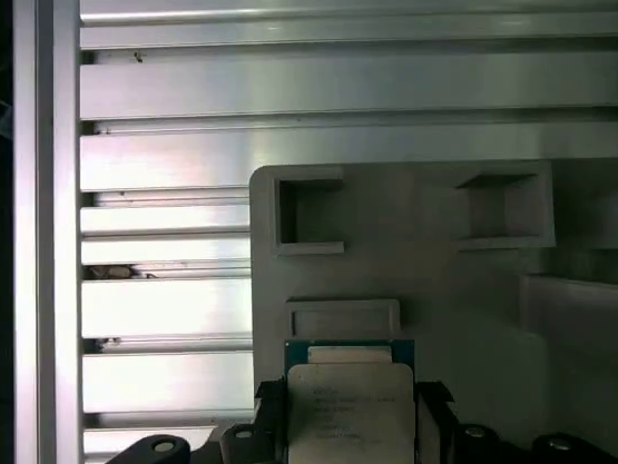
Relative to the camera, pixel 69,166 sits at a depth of 10 inches.
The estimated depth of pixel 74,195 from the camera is 10 inches.
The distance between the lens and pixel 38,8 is 10 inches.
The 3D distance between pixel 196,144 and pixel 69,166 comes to 3 inches.
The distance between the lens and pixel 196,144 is 10 inches.
